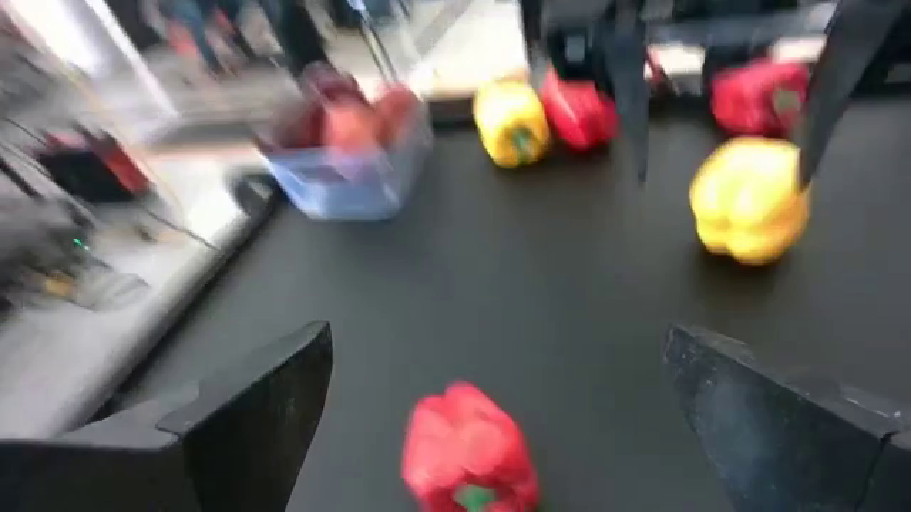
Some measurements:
Suppose the yellow pepper at pixel [748, 196] leans over sideways onto the red pepper at pixel [466, 461]. Which side of the yellow pepper at pixel [748, 196] should be propped, left or right, camera's view?
A: left
B: right
Answer: A: left
Which would survive longer if the image were gradually cropped from the left: the yellow pepper at pixel [748, 196] or the red pepper at pixel [466, 461]?
A: the red pepper
B: the yellow pepper
Answer: B: the yellow pepper
If the robot must leave behind whichever item appears nearer the bottom of the photo, which of the yellow pepper at pixel [748, 196] or the red pepper at pixel [466, 461] does it take?
A: the yellow pepper
B: the red pepper
Answer: A: the yellow pepper
